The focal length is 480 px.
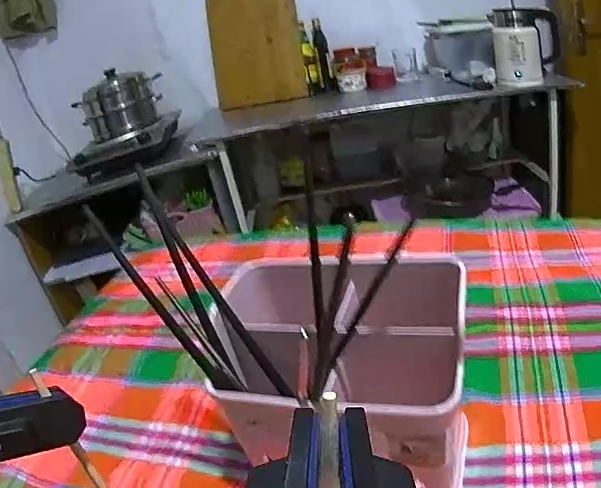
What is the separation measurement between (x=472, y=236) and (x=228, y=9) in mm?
1356

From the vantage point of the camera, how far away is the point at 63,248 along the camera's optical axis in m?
1.560

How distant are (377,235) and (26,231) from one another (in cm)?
128.6

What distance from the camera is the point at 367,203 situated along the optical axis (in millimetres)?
1739

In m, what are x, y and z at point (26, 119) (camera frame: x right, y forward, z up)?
(-0.993, 1.502, 0.481)

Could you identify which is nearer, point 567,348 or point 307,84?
point 567,348

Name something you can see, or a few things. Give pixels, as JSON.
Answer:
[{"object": "caddy", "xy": [428, 396]}]

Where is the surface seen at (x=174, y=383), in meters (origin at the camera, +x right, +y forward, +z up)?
(-0.122, 0.433, -0.131)

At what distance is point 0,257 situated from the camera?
4.283 ft

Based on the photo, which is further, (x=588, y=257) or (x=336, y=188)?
(x=336, y=188)

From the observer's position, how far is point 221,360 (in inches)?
11.22

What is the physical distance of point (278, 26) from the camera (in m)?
1.546

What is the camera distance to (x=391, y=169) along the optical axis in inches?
67.36

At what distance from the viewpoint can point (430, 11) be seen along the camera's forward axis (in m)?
1.566

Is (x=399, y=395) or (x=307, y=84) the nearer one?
(x=399, y=395)

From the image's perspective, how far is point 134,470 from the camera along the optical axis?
34.8 centimetres

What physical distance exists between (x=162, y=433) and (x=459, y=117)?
153.9 centimetres

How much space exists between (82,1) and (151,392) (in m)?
1.667
